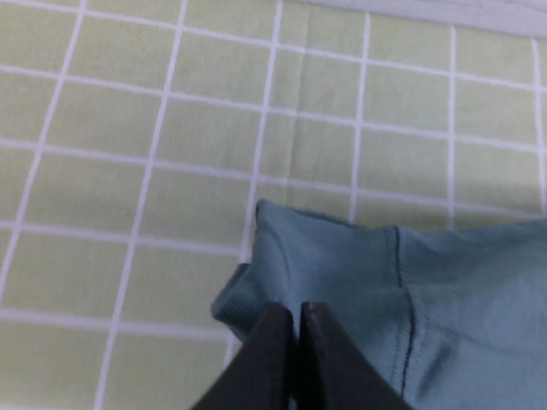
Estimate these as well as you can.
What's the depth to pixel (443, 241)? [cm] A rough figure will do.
24
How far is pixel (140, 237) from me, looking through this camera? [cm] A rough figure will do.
22
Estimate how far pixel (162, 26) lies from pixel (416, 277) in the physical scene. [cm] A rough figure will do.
17
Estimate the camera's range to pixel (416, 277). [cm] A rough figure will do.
23
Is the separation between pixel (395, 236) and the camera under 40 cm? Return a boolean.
True
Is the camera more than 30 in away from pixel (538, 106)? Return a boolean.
False
